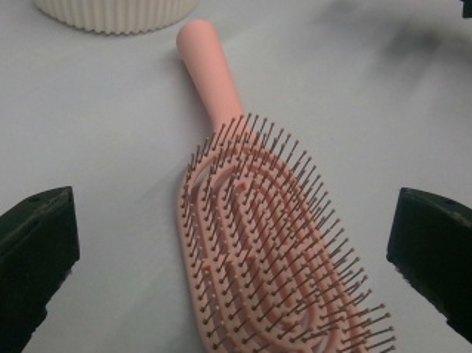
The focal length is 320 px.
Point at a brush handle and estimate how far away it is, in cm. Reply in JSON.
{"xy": [199, 43], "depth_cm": 21.2}
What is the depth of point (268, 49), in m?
0.278
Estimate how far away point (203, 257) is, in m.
0.145
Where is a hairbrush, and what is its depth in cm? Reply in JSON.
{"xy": [277, 278], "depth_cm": 14.2}
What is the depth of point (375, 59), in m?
0.301
